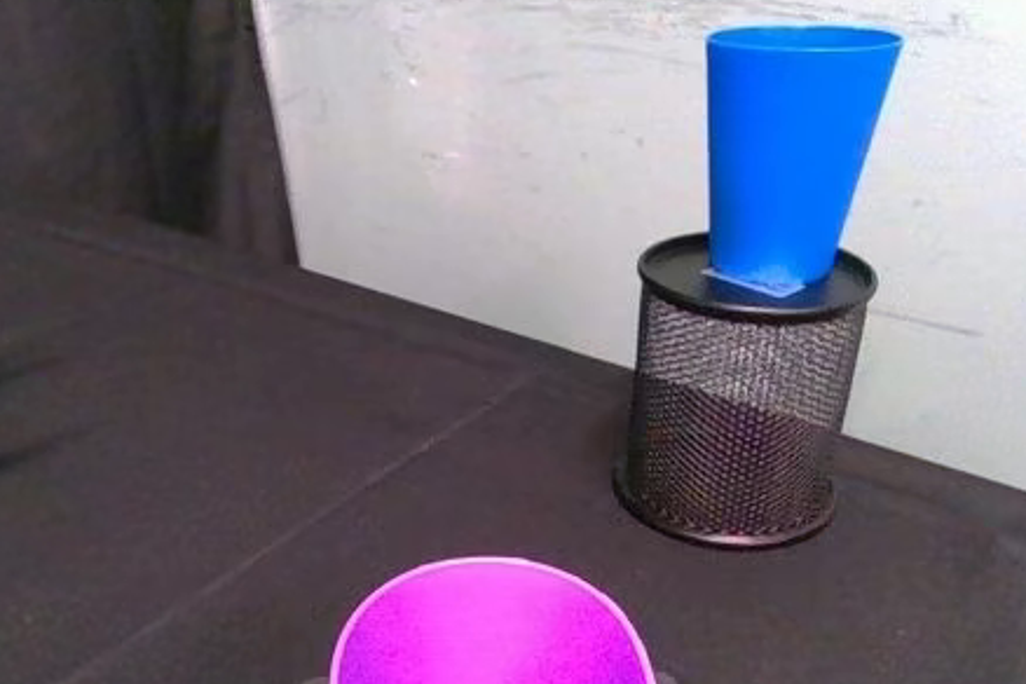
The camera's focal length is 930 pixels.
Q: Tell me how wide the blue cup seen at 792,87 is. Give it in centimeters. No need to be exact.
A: 5
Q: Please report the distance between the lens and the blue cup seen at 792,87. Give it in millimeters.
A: 292
